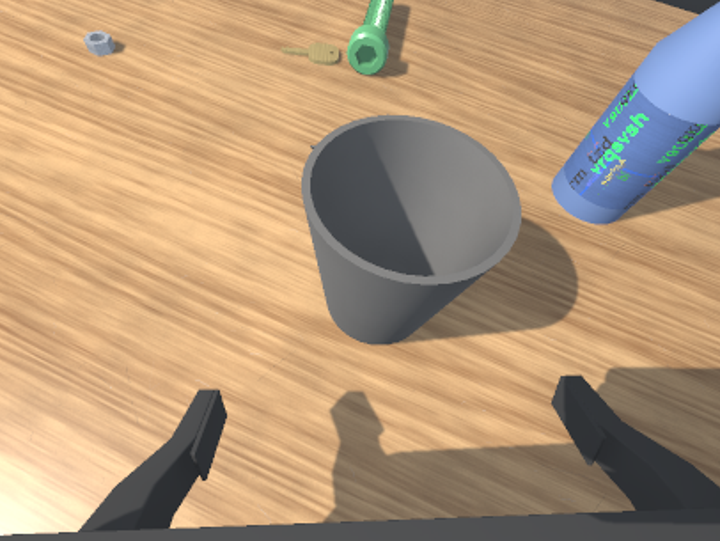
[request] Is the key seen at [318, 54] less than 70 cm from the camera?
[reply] yes
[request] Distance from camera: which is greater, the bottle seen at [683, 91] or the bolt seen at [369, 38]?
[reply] The bolt is more distant.
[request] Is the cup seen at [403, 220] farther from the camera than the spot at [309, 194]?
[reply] yes
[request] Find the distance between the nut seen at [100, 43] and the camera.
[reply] It's about 28.3 cm away.
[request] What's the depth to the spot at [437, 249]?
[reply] 19.0 cm from the camera.
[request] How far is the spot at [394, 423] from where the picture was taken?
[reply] I'd estimate 17.3 cm.
